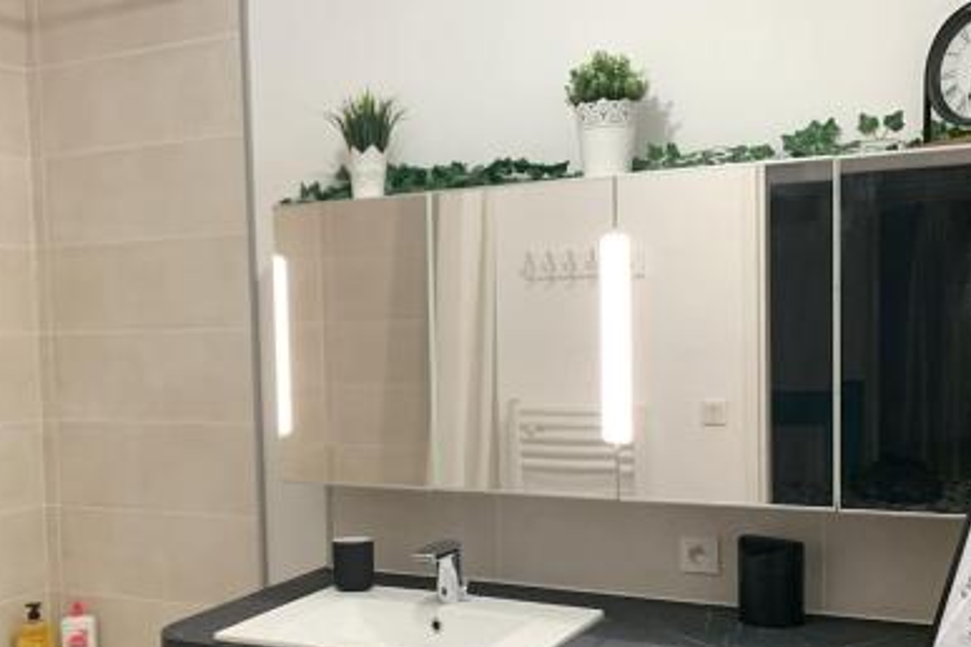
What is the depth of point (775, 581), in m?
2.242
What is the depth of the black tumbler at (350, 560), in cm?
258.2
